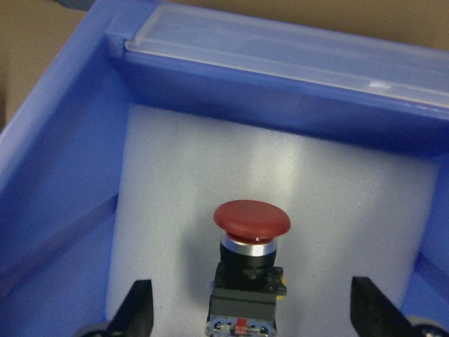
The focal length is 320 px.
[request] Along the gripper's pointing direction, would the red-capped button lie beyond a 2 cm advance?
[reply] no
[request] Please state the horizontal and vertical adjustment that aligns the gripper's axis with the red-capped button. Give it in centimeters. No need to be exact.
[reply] 0 cm right and 3 cm up
